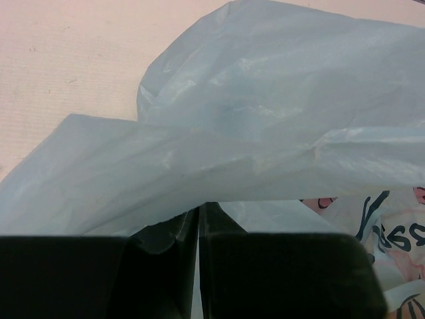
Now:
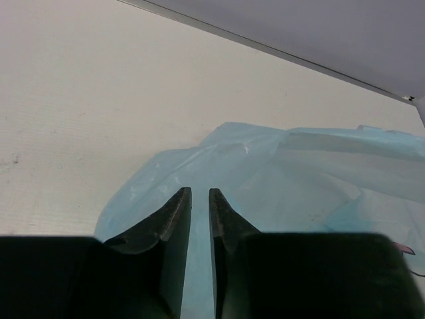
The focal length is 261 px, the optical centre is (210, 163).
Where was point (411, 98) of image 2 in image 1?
out of view
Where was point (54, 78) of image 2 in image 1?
out of view
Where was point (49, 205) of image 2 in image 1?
[40, 134]
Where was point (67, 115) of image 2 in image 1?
[47, 30]
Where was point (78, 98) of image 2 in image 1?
[58, 10]
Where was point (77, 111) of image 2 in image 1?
[59, 26]
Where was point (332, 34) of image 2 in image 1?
out of view
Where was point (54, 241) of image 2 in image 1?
on the gripper
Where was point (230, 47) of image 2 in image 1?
out of view
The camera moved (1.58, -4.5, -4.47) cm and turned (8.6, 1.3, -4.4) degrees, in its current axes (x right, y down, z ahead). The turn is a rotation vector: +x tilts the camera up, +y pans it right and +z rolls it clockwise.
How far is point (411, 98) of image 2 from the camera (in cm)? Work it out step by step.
Match in image 1: out of view, so can't triangulate
Estimated depth ≈ 69.5 cm
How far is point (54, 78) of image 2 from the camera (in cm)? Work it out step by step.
Match in image 1: out of view, so can't triangulate
Estimated depth ≈ 32.0 cm
